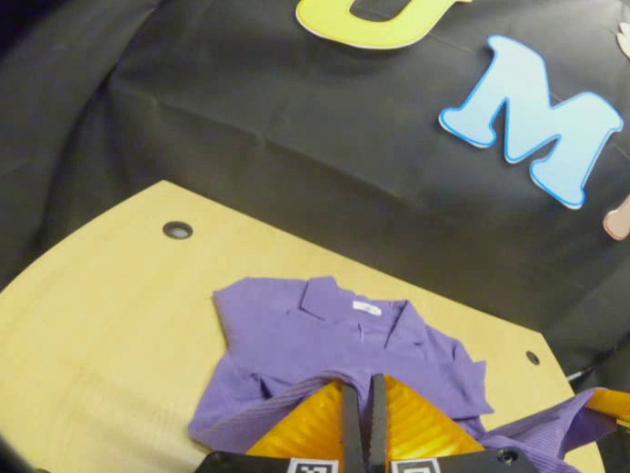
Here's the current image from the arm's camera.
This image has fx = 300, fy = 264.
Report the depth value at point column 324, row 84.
54.1 cm
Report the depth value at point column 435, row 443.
7.0 cm
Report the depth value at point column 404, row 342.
43.1 cm
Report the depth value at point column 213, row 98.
60.1 cm
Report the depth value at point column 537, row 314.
64.3 cm
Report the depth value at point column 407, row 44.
47.2 cm
